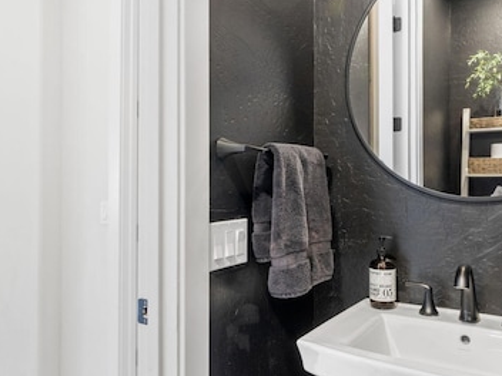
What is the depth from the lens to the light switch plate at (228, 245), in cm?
120.9
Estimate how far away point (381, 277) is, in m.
1.38
